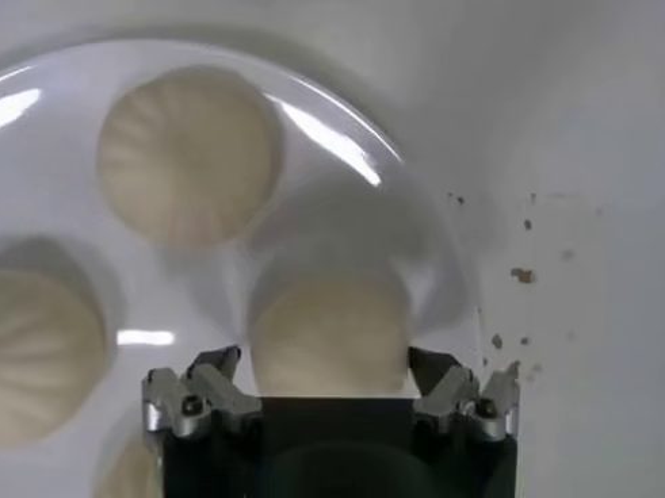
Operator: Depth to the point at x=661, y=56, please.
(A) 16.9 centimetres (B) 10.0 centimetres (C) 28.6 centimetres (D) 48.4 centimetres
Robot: (C) 28.6 centimetres
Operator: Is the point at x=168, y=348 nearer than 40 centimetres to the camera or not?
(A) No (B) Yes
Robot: (B) Yes
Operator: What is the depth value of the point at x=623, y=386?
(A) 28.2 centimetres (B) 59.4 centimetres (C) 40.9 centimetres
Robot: (A) 28.2 centimetres
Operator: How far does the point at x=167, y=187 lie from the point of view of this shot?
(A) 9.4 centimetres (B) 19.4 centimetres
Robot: (B) 19.4 centimetres
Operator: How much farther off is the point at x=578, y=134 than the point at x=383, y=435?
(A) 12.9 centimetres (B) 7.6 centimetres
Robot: (A) 12.9 centimetres
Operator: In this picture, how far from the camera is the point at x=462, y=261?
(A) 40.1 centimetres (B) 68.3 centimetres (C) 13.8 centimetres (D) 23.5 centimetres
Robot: (D) 23.5 centimetres
